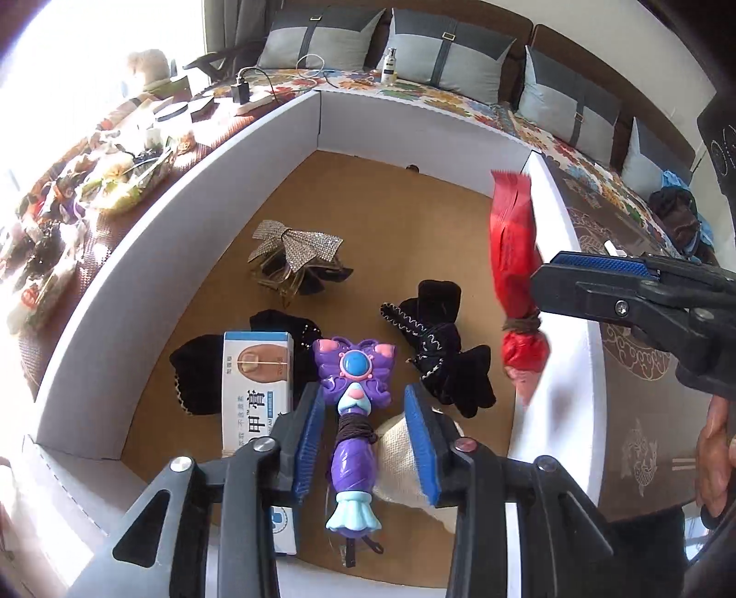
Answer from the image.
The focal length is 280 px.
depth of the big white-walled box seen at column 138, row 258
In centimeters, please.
About 14.6 cm.
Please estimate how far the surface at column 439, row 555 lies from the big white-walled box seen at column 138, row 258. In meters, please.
About 0.295 m.
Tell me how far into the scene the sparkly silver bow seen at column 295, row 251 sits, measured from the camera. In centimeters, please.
About 19.1 cm.
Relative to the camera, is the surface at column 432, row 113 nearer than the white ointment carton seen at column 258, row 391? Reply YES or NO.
NO.
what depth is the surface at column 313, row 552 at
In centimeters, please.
About 14.0 cm.
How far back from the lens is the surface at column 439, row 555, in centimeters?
About 14.3 cm.
